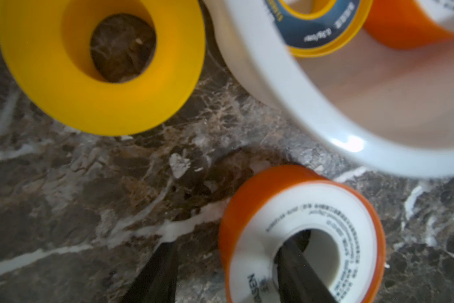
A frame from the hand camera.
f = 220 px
The up/down move of the end effector in its own frame that lines it up with the spool @ (287,202) is 2.4cm up.
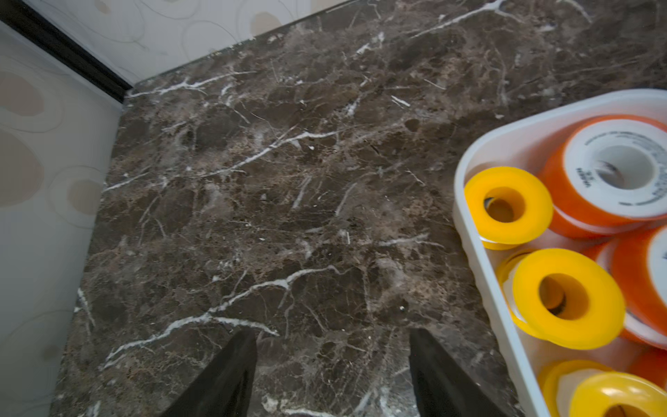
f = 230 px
The up/down move of the end effector in its own frame that lines it up with the plain yellow spool @ (510,206) is 0.3cm up.
